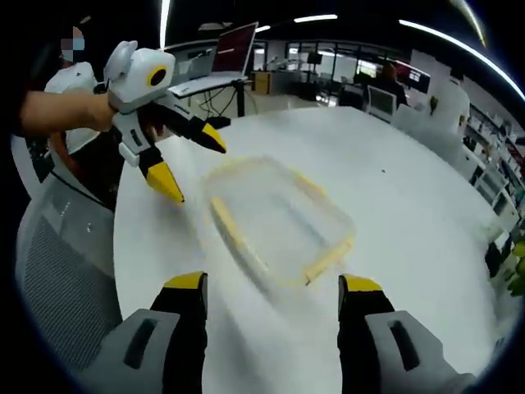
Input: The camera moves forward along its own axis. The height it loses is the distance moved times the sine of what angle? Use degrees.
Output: 44°
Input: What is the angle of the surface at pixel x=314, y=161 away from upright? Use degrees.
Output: 90°
